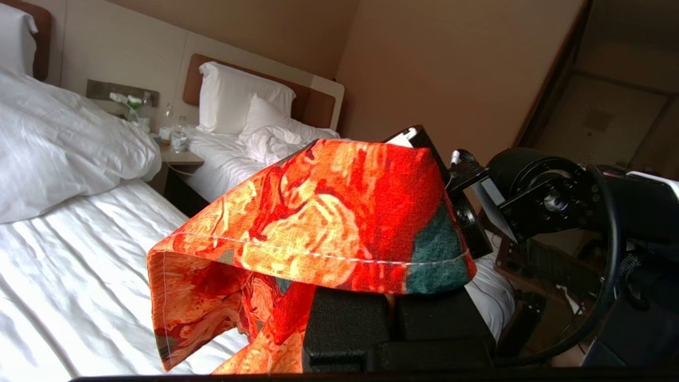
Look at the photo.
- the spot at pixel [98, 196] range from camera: 1.0 m
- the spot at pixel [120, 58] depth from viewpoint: 1.7 m
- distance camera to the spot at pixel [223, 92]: 2.0 m
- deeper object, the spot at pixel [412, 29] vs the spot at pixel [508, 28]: the spot at pixel [412, 29]
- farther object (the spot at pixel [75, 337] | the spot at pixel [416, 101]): the spot at pixel [416, 101]
